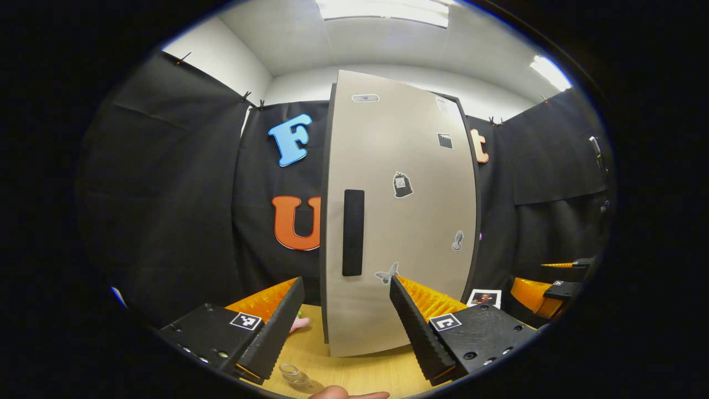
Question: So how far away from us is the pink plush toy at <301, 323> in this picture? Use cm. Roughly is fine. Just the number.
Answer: 48

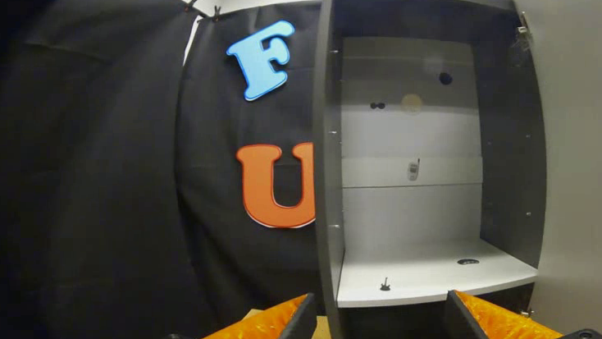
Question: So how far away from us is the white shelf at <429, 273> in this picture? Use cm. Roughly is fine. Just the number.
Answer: 37

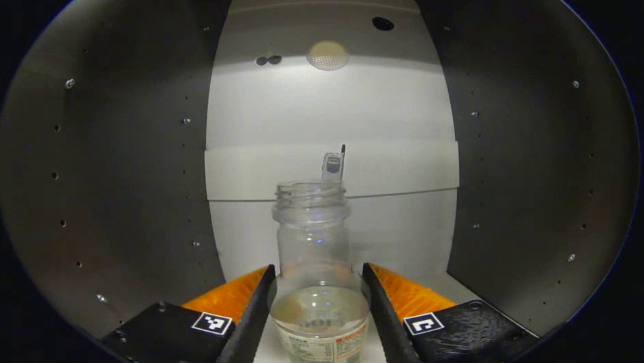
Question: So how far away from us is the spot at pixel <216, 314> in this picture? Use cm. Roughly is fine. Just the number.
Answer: 8

